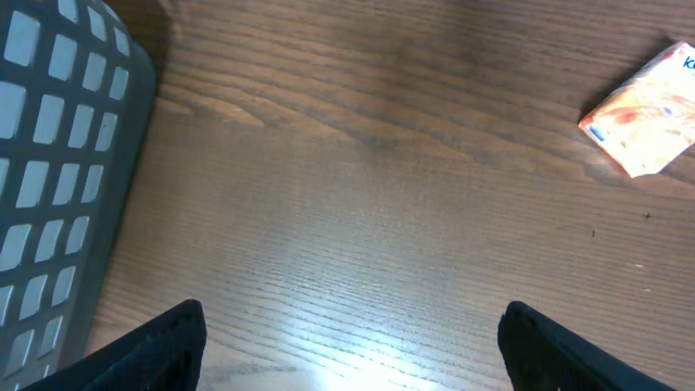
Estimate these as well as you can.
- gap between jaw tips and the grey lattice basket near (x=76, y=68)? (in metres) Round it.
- Distance is 0.21 metres.
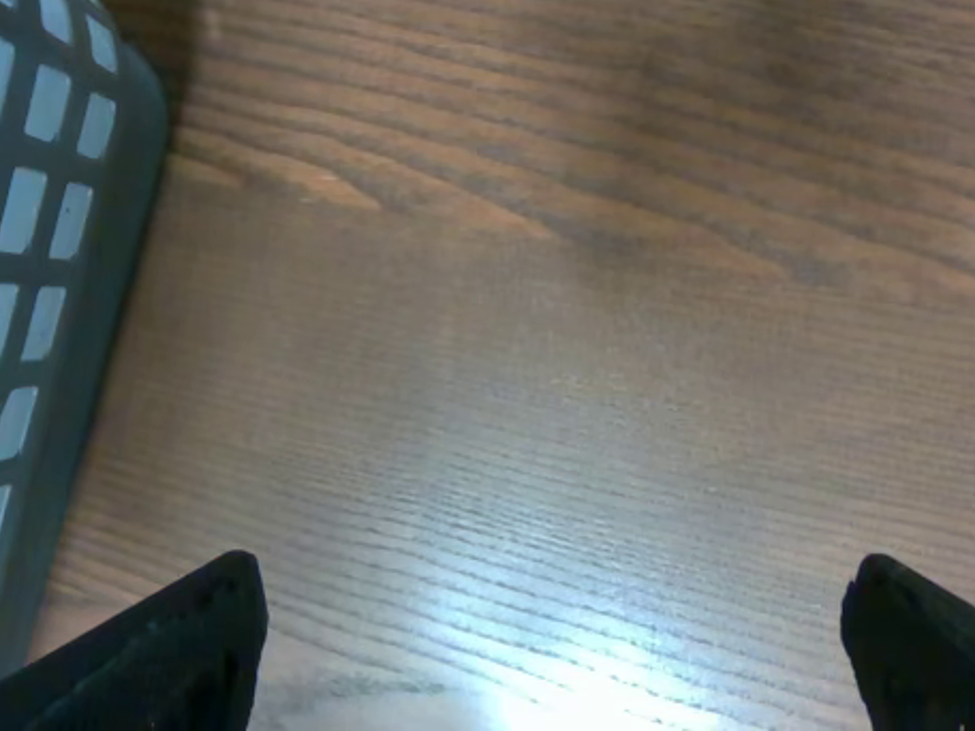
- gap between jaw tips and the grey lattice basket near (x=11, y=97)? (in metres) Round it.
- Distance is 0.21 metres.
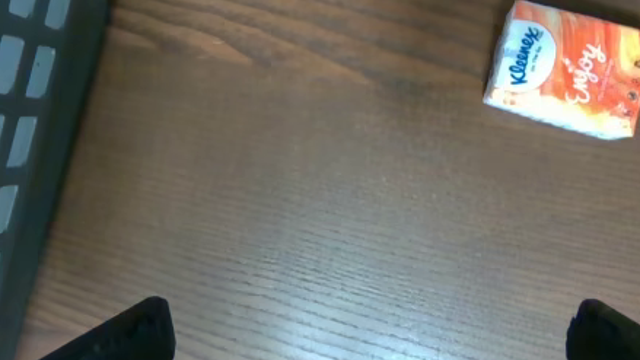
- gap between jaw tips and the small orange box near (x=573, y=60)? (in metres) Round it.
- Distance is 0.19 metres.
